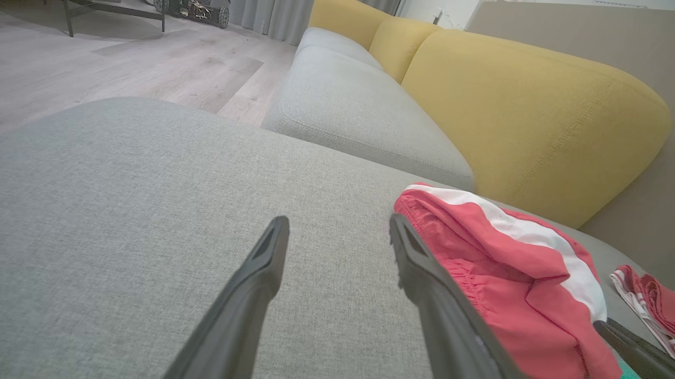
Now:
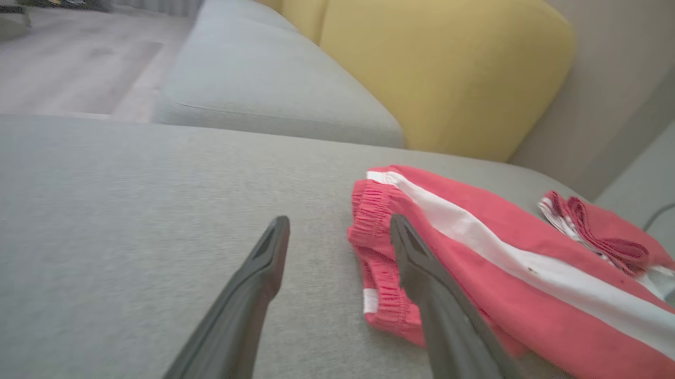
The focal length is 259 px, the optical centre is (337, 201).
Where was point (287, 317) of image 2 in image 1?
[391, 305]
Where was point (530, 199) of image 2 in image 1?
[603, 270]
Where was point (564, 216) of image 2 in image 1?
[636, 292]
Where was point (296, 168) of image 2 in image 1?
[391, 192]
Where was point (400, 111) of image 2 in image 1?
[474, 159]
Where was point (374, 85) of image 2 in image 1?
[451, 130]
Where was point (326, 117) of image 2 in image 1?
[407, 152]
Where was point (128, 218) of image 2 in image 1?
[277, 201]
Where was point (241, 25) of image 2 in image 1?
[338, 58]
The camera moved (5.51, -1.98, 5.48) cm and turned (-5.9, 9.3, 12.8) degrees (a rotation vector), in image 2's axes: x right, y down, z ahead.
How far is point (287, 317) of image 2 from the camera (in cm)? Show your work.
Match in image 1: (391, 305)
Lens distortion: small
With the camera's turn undone = (391, 305) rotated by (5.9, -9.3, -12.8) degrees = (365, 264)
Parallax in x = 365 - 287 = 78 px
Pixels from centre = 365 - 337 = 28 px
Depth = (focal length · move right - pixels from centre · move ahead) / parallax = (259 · 5.51 - 28 · 5.48) / 78 = (1427.09 - 153.44) / 78 = 1273.65 / 78 = 16.3 cm
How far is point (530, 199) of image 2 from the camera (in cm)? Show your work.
Match in image 1: (603, 270)
Lens distortion: too large to triangulate
Depth ≈ 40.2 cm
